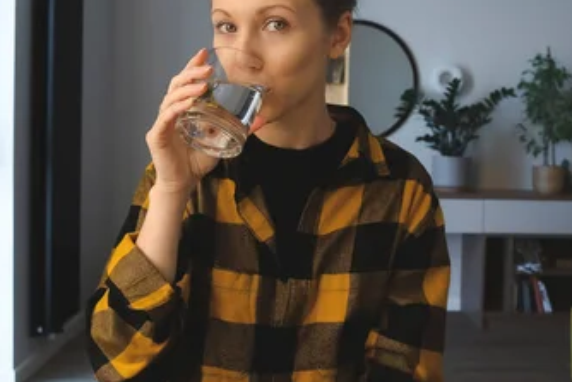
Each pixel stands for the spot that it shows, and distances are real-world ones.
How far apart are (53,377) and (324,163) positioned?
247 centimetres

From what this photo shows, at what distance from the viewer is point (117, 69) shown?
4.63 m

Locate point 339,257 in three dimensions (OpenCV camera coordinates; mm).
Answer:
(67, 83, 1035)

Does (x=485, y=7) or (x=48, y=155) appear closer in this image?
(x=48, y=155)

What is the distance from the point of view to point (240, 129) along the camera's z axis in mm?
853

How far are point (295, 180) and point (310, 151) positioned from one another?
0.14 ft

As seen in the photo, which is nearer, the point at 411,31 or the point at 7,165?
the point at 7,165

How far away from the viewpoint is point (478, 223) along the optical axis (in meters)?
4.15

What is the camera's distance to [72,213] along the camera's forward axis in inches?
144

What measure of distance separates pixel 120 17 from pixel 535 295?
268cm

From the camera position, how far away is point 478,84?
4655 mm

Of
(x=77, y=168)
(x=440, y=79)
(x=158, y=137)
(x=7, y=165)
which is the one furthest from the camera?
(x=440, y=79)

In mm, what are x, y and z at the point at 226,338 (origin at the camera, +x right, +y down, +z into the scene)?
(-72, 180, 1022)

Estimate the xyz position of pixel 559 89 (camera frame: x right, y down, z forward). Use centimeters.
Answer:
(145, -54, 439)

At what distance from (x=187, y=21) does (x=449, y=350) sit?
2274 mm

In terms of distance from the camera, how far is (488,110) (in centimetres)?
449

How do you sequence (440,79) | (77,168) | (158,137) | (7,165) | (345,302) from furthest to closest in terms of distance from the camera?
(440,79), (77,168), (7,165), (345,302), (158,137)

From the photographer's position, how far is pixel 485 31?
465 cm

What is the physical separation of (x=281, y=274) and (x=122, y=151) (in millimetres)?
3752

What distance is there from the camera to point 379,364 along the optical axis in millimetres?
1016

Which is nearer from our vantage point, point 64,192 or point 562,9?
point 64,192

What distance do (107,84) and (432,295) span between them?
3684mm

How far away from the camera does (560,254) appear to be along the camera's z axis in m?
4.50
